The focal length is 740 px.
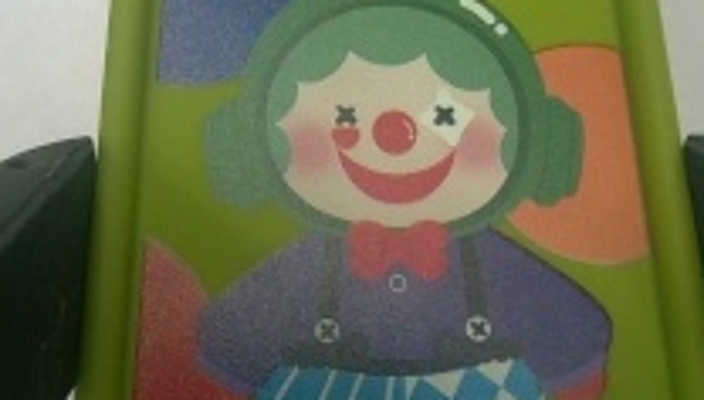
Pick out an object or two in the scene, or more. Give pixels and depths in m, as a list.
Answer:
- green phone case (387,211): 0.084 m

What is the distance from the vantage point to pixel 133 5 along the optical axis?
0.090 metres

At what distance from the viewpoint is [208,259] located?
8.2cm

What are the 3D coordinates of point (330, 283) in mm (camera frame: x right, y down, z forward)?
(-2, 9, 81)

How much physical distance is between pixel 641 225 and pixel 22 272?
0.216 ft

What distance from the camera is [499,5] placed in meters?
0.093

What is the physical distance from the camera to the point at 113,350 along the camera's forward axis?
0.078 m

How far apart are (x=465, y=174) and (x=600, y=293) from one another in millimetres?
20

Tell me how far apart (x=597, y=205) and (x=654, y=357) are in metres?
0.018

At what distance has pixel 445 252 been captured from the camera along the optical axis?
82 millimetres

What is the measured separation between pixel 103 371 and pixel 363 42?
0.048m

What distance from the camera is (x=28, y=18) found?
0.149 m

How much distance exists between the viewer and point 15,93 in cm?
14.3

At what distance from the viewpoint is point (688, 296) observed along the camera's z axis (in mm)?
80

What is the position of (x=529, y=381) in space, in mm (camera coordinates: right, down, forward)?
(19, 19, 78)
